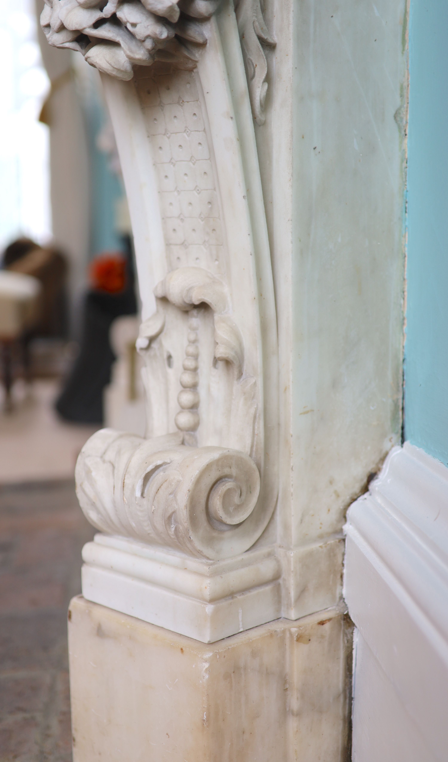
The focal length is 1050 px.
The stepped marble base at (183, 587) has a depth from the camera of 34.1 inches.
The distance from the camera to the carved scroll spiral at (170, 493) is 33.6 inches.
The distance from the camera to the point at (232, 104) is 33.1 inches.
The distance between the lens and the point at (189, 108) is 34.5 inches.
The camera sees the point at (249, 117) at a depth of 33.5 inches.
